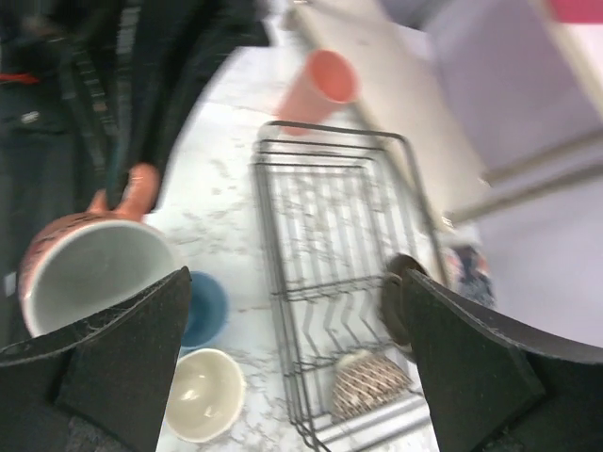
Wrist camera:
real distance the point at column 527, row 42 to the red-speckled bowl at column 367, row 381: 68.8 centimetres
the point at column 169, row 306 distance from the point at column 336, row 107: 45.2 centimetres
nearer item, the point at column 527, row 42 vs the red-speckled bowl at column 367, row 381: the red-speckled bowl at column 367, row 381
